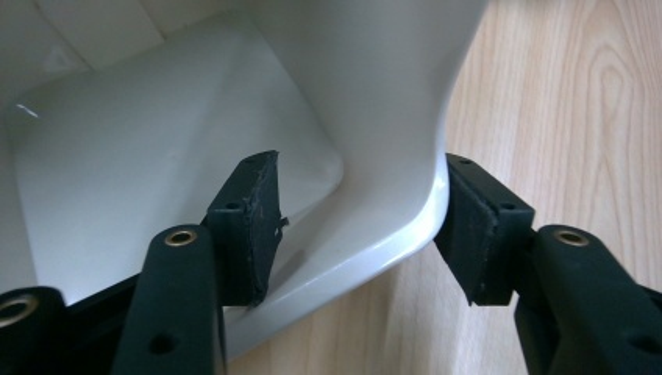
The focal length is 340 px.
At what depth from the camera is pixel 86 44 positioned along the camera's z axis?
16.0 cm

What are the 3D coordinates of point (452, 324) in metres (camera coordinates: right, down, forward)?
(0.045, 0.051, 0.127)

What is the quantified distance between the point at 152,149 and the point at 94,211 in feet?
0.116

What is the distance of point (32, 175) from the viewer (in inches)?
5.80

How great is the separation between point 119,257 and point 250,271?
0.083 metres

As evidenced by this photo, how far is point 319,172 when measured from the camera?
5.81 inches

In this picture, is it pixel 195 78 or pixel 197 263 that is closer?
pixel 197 263

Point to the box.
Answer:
[391,157]

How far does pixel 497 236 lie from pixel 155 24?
181mm

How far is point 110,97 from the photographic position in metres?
0.165

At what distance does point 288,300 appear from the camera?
80mm

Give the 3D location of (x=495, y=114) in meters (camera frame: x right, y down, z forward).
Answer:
(0.078, -0.034, 0.159)

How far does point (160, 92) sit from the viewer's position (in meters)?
0.166

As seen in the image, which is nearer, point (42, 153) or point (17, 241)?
point (17, 241)

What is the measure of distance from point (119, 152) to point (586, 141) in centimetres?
21.3

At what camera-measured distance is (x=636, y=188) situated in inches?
5.69

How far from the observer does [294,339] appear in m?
0.127

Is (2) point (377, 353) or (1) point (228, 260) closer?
(1) point (228, 260)
